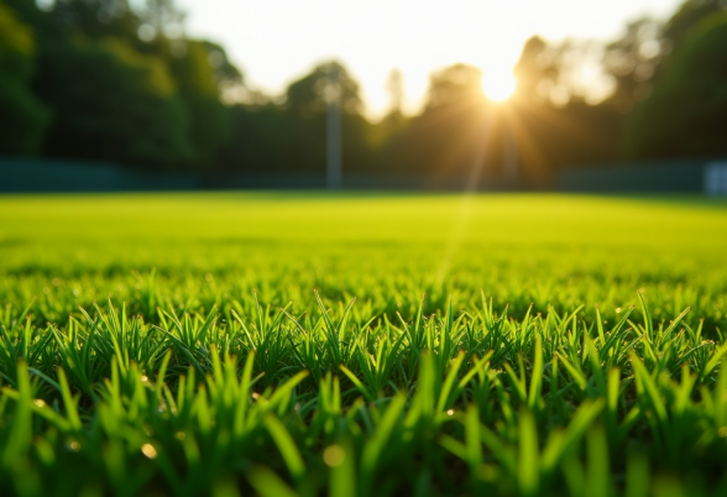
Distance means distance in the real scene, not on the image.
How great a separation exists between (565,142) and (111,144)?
3654 cm

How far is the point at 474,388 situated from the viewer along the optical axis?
1030 millimetres

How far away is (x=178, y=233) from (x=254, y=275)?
13.1 feet

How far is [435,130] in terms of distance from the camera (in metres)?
46.7

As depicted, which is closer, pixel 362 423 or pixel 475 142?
pixel 362 423

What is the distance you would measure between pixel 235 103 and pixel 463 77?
23777mm

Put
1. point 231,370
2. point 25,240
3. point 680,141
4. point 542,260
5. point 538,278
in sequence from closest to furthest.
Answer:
point 231,370, point 538,278, point 542,260, point 25,240, point 680,141

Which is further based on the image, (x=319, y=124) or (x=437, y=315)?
(x=319, y=124)

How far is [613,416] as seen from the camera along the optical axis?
930 mm

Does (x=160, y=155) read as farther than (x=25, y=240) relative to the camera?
Yes

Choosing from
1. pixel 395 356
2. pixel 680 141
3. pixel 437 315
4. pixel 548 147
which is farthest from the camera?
pixel 548 147

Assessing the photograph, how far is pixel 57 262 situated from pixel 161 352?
7.44 feet

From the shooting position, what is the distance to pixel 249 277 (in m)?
2.42

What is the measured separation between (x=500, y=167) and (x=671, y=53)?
14.5 m

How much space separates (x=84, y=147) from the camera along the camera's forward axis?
134 ft

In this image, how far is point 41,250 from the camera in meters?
3.91

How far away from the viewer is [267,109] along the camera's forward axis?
5061cm

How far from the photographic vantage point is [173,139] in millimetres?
42695

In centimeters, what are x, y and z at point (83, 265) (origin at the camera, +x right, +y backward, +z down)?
(-166, -309, 10)

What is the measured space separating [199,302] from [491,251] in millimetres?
2890

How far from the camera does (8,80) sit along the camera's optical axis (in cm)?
3058

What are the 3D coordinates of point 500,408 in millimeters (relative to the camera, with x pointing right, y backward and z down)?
(273, -1090, 322)

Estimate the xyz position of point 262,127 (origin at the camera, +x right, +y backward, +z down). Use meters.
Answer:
(-9.55, -50.11, -11.40)
